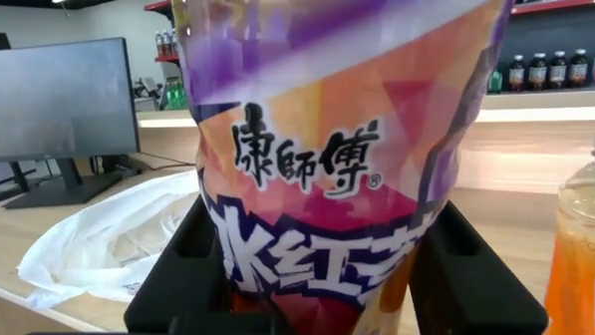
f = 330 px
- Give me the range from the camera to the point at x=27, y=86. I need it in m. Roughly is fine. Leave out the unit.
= 0.83
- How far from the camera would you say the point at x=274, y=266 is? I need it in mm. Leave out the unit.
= 71
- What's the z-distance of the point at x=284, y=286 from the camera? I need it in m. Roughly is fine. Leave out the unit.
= 0.07
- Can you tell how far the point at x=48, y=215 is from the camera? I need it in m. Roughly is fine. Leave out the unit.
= 0.77
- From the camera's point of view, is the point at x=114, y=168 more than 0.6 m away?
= yes
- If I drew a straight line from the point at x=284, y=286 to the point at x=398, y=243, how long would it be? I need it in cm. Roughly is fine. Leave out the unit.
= 3
